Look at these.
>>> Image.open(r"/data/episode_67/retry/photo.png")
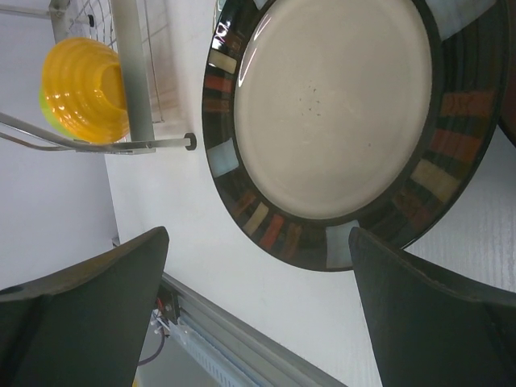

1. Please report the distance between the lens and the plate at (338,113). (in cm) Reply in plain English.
The estimated depth of the plate at (338,113) from the camera is 20.2 cm.
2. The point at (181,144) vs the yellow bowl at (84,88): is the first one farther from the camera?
Yes
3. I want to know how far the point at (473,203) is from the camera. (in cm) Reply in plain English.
From where the picture was taken, the point at (473,203) is about 18.0 cm away.
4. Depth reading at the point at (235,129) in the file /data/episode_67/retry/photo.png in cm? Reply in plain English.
From where the picture was taken, the point at (235,129) in the file /data/episode_67/retry/photo.png is about 27.3 cm away.
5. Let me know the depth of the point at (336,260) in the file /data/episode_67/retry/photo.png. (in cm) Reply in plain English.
The camera's distance to the point at (336,260) in the file /data/episode_67/retry/photo.png comes out to 19.5 cm.
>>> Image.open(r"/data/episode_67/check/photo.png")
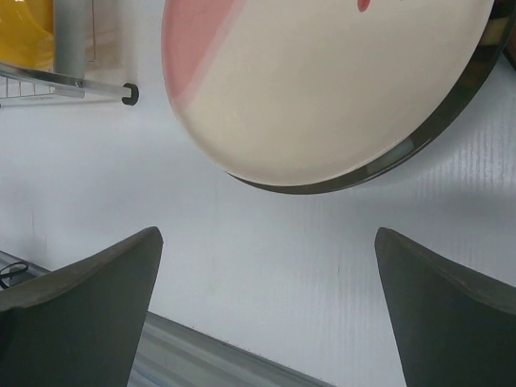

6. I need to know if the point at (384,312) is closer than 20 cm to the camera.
No
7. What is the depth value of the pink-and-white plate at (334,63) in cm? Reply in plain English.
The distance between the lens and the pink-and-white plate at (334,63) is 20.2 cm.
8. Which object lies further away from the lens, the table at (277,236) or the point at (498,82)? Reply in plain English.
Between the table at (277,236) and the point at (498,82), the object deeper in the scene is the table at (277,236).
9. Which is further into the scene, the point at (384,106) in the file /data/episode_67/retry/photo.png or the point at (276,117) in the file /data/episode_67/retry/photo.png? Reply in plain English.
Between the point at (384,106) in the file /data/episode_67/retry/photo.png and the point at (276,117) in the file /data/episode_67/retry/photo.png, the greater distance from the camera belongs to the point at (276,117) in the file /data/episode_67/retry/photo.png.
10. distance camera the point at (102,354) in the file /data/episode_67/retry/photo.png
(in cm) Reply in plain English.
Measured from the camera, the point at (102,354) in the file /data/episode_67/retry/photo.png is 8.9 cm away.
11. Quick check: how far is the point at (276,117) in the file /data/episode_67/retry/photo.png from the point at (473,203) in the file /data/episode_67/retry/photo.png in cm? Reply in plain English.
Measured in 3D, the distance from the point at (276,117) in the file /data/episode_67/retry/photo.png to the point at (473,203) in the file /data/episode_67/retry/photo.png is 14.4 cm.
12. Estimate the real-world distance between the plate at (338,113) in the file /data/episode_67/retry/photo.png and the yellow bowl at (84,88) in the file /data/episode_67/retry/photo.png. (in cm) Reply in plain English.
The direct distance between the plate at (338,113) in the file /data/episode_67/retry/photo.png and the yellow bowl at (84,88) in the file /data/episode_67/retry/photo.png works out to 29.5 cm.
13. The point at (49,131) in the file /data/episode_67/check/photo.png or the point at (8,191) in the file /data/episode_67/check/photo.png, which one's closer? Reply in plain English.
From the camera's viewpoint, the closer of the point at (8,191) in the file /data/episode_67/check/photo.png and the point at (49,131) in the file /data/episode_67/check/photo.png is the point at (49,131) in the file /data/episode_67/check/photo.png.
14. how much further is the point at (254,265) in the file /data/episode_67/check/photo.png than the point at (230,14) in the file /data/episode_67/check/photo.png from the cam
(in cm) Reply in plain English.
The camera's distance to the point at (254,265) in the file /data/episode_67/check/photo.png is greater than its distance to the point at (230,14) in the file /data/episode_67/check/photo.png by 7.3 cm.
